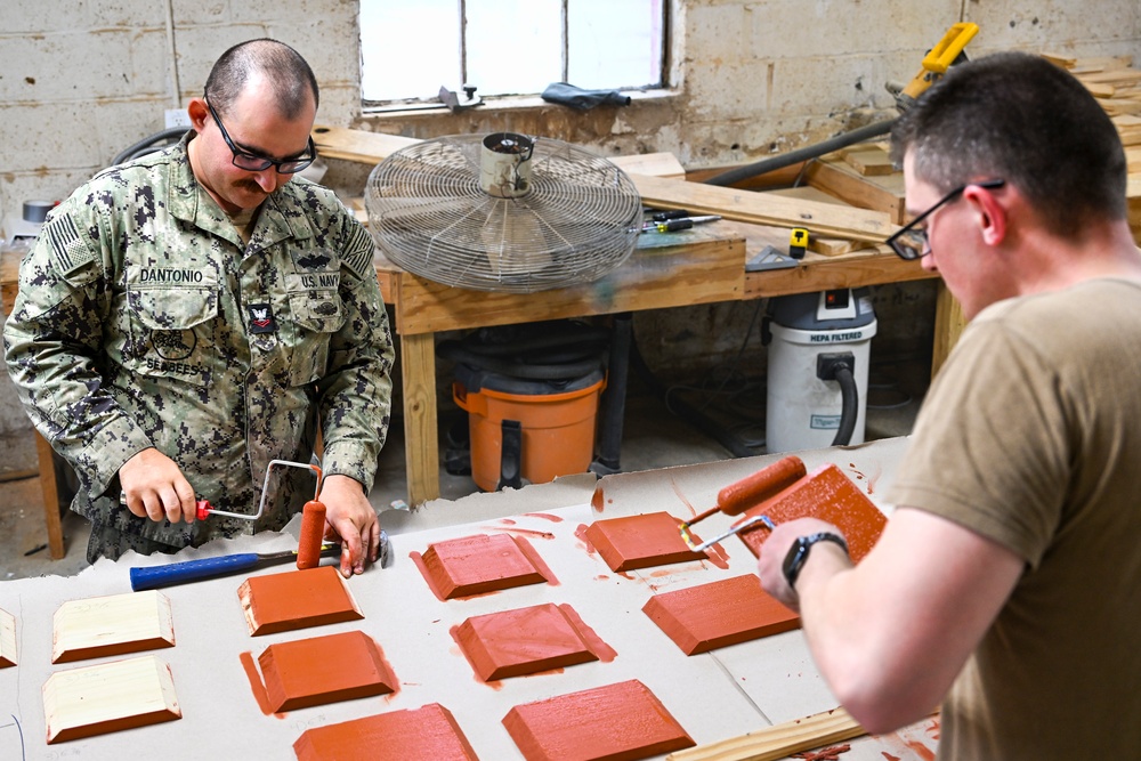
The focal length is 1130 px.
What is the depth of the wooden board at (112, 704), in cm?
166.2
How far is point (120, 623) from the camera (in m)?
1.84
